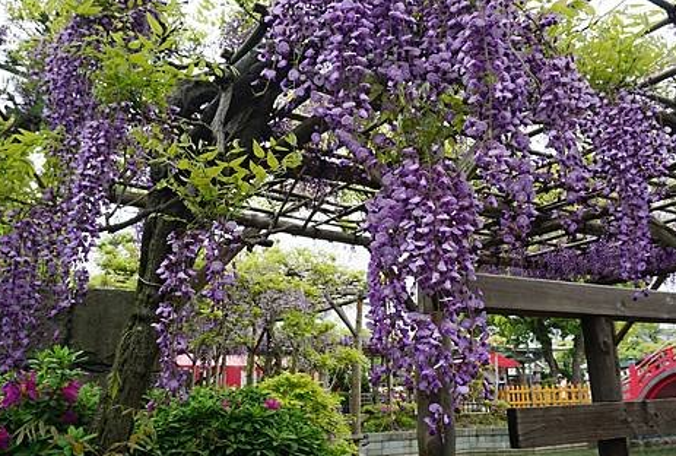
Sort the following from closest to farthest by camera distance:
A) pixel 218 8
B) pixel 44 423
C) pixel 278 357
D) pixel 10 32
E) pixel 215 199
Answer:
1. pixel 215 199
2. pixel 44 423
3. pixel 218 8
4. pixel 10 32
5. pixel 278 357

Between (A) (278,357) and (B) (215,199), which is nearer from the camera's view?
(B) (215,199)

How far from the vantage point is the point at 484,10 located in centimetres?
187

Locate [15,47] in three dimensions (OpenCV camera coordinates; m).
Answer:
(-2.10, -1.18, 4.39)

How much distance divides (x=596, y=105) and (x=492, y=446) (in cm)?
901

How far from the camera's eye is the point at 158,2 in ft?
8.55

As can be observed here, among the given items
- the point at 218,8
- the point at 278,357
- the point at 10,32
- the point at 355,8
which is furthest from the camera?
the point at 278,357

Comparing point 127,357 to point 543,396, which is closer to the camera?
point 127,357

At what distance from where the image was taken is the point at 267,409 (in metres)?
2.94

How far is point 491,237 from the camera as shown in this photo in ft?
23.4

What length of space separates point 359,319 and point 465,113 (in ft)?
25.1

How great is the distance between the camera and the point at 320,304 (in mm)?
10363

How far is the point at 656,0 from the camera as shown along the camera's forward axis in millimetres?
3096

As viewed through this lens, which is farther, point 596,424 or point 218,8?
point 218,8

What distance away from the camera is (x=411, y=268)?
1.72 m

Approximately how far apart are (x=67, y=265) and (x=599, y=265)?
22.2 ft

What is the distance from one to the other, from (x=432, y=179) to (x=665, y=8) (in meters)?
2.07

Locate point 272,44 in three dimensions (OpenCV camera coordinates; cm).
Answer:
(-23, -65, 235)

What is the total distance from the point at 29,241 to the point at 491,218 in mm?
3974

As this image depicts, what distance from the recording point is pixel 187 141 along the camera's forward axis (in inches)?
97.7

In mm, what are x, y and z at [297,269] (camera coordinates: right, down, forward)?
(-591, 606, 9673)

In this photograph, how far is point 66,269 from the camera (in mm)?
2571

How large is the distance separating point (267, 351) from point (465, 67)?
912 centimetres
